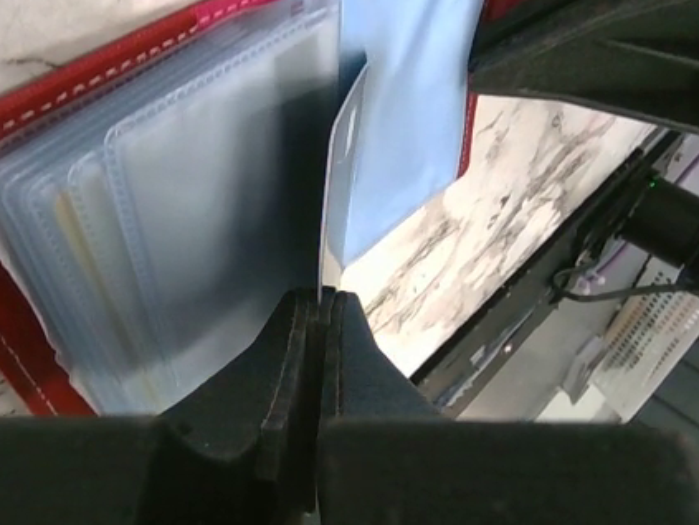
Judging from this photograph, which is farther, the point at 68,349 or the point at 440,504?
the point at 68,349

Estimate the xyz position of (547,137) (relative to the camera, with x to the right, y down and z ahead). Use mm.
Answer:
(98, -62, 315)

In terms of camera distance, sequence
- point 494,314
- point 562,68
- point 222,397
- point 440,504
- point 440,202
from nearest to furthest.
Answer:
1. point 440,504
2. point 222,397
3. point 562,68
4. point 440,202
5. point 494,314

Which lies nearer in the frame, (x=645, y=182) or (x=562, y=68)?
(x=562, y=68)

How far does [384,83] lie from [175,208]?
0.067 metres

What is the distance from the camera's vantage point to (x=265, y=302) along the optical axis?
0.525 feet

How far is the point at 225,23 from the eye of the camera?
0.119 meters

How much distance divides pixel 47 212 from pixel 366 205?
10.2 centimetres

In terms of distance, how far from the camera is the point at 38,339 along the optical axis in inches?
4.97

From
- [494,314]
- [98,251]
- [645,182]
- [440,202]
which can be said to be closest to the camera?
[98,251]

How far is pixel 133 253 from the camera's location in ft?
0.385

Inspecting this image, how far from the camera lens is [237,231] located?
0.137 metres

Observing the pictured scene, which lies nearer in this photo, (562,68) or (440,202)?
(562,68)

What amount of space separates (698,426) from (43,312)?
9.427 feet

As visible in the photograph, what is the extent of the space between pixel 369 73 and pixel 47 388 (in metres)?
0.099

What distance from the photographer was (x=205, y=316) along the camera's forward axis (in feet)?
0.477

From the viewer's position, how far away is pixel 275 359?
0.100 metres

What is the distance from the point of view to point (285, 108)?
128mm

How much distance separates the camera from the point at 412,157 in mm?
191

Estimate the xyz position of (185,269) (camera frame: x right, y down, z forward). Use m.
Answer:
(-0.033, 0.001, 0.131)

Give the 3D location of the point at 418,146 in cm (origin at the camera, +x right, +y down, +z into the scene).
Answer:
(2.1, -3.5, 19.1)

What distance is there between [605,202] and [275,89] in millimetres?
443

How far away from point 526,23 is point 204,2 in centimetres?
10.2
